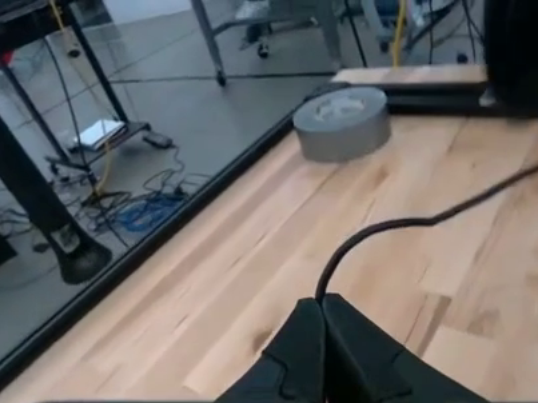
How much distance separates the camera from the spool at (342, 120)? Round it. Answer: 59 cm
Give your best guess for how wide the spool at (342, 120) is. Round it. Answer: 13 cm
